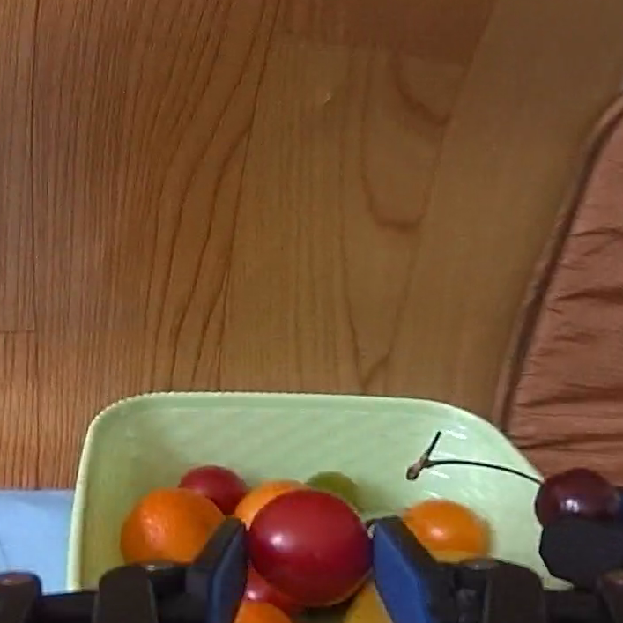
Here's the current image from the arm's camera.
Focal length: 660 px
Q: Quick one: is the smooth red cherry tomato under 6 cm wide?
A: Yes.
Q: Let me know the depth of the green dish. Answer in cm. Leave out the unit.
A: 26.9
Q: For the log: distance between the smooth red cherry tomato seen at (309, 545) and the green dish seen at (270, 424), in cm? Leave out the unit.
A: 12.7
